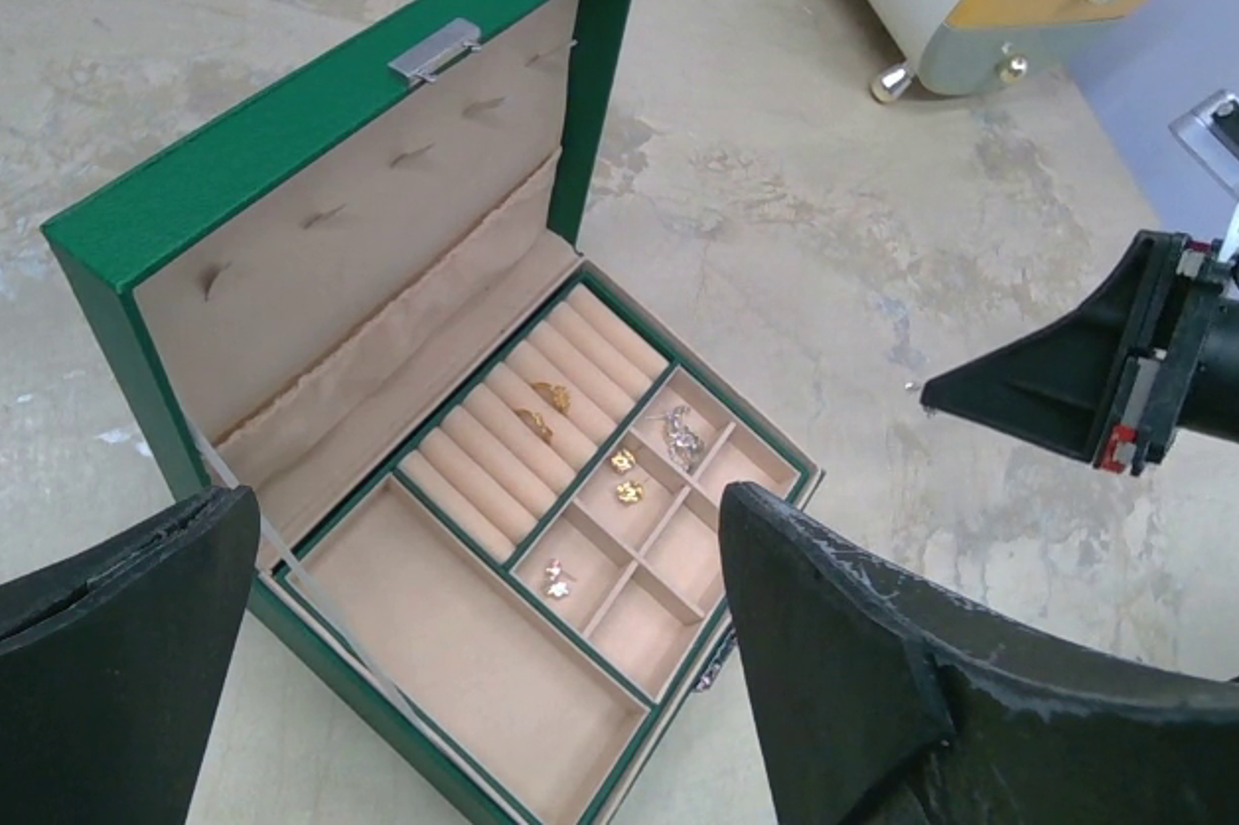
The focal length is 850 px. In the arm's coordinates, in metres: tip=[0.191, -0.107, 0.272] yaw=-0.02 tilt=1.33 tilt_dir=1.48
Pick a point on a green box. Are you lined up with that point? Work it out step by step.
Green box: at (346, 297)
Going straight down, the gripper lands at: (345, 668)
Offset right in the picture ~ -0.020 m
Offset up in the picture ~ 0.118 m
Picture right, in the arm's axes = (cos(yaw), sin(yaw)) = (cos(-0.02), sin(-0.02)) = (1.000, -0.020)
Picture up, in the arm's axes = (-sin(yaw), cos(yaw)) = (0.020, 1.000)
Move = offset right * picture right + offset up * picture up = -0.020 * (1.000, -0.020) + 0.118 * (0.020, 1.000) = (-0.018, 0.118) m
New position = tip + move = (0.191, -0.107) + (-0.018, 0.118) = (0.173, 0.011) m
Distance to move = sqrt((-0.018)**2 + 0.118**2) = 0.119 m
Lined up (within 0.02 m)? 0.119 >= 0.02, so no
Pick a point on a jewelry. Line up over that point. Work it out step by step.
Jewelry: at (555, 391)
Going straight down, the gripper lands at: (345, 668)
Offset right in the picture ~ 0.084 m
Offset up in the picture ~ 0.127 m
Picture right, in the arm's axes = (cos(yaw), sin(yaw)) = (cos(-0.02), sin(-0.02)) = (1.000, -0.020)
Picture up, in the arm's axes = (-sin(yaw), cos(yaw)) = (0.020, 1.000)
Move = offset right * picture right + offset up * picture up = 0.084 * (1.000, -0.020) + 0.127 * (0.020, 1.000) = (0.087, 0.125) m
New position = tip + move = (0.191, -0.107) + (0.087, 0.125) = (0.278, 0.018) m
Distance to move = sqrt(0.087**2 + 0.125**2) = 0.152 m
Lined up to begin with (within 0.02 m)? 0.152 >= 0.02, so no
